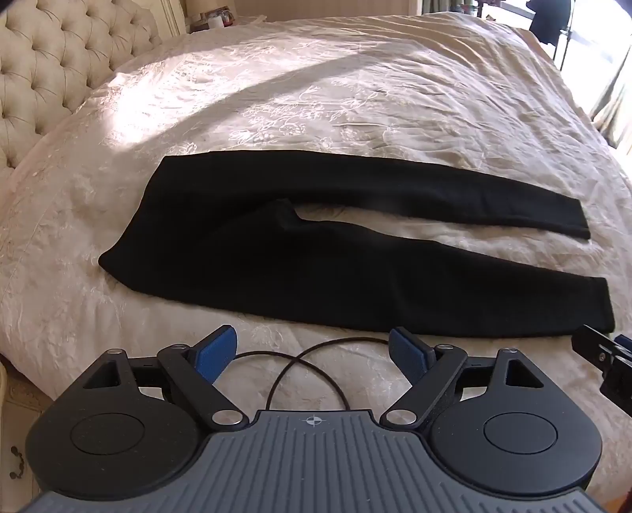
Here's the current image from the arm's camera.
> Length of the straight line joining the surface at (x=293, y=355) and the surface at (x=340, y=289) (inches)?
My estimate is 3.7 in.
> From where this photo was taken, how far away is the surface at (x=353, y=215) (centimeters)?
I'd estimate 41.3 cm.
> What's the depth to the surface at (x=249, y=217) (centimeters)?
Somewhere near 40.3 cm.
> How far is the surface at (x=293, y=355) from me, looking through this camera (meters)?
It's about 0.311 m away.
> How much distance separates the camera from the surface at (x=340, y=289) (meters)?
Estimated at 0.348 m.
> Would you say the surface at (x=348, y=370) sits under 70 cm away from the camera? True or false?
true
